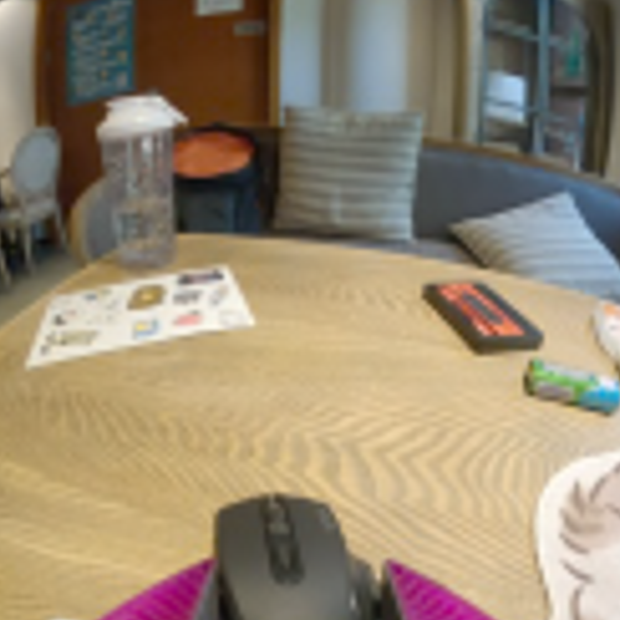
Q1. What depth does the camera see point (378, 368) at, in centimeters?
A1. around 35.1 cm

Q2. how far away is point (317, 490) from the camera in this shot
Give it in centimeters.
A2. around 23.7 cm

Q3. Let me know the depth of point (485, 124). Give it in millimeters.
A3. around 2132 mm

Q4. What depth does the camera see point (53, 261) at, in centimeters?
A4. around 293.4 cm

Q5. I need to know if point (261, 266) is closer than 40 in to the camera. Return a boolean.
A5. true

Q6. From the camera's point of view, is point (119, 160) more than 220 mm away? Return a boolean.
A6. true

